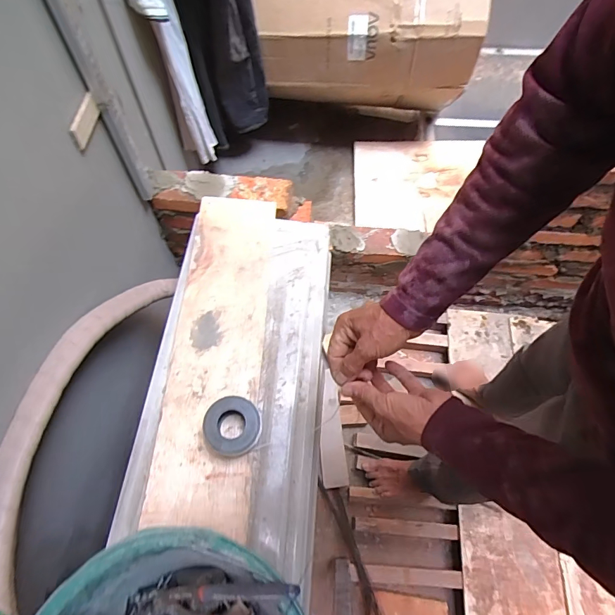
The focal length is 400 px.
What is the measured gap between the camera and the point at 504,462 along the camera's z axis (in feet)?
1.103

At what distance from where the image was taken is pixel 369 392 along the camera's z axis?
1.441 ft

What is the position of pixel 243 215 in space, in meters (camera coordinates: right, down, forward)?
(-0.131, -0.187, 0.807)

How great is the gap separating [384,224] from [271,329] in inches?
31.04

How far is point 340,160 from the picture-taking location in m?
1.481

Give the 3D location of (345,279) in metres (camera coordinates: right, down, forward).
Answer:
(0.122, -0.090, 1.289)

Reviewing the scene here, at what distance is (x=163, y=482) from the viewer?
58.6 centimetres

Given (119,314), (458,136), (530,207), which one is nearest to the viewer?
(530,207)

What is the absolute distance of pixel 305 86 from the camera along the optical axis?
4.092 feet

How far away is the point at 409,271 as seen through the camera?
413 mm

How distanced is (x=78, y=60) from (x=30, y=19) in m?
0.105

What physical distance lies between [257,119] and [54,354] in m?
0.977

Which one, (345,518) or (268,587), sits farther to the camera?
(345,518)

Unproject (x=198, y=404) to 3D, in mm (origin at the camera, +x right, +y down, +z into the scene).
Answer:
(-176, 156, 637)

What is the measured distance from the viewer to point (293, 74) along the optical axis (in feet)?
3.884

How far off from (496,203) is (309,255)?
1.564 ft

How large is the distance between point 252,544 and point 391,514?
0.628m

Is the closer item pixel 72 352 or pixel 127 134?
pixel 72 352

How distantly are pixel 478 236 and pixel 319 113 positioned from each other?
1.375 metres

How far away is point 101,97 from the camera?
71.8 cm

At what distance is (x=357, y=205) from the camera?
1.374 m

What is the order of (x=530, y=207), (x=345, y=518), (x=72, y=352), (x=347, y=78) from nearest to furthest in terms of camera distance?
1. (x=530, y=207)
2. (x=72, y=352)
3. (x=345, y=518)
4. (x=347, y=78)

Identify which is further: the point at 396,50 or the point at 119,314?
the point at 396,50
